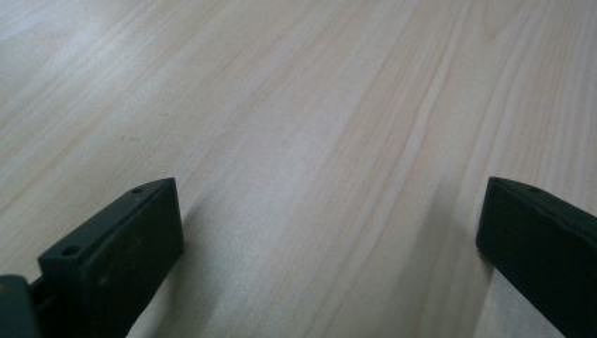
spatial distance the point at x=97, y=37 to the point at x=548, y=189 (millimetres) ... 193
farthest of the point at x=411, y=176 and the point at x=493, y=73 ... point at x=493, y=73
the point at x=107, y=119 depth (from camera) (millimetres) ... 116
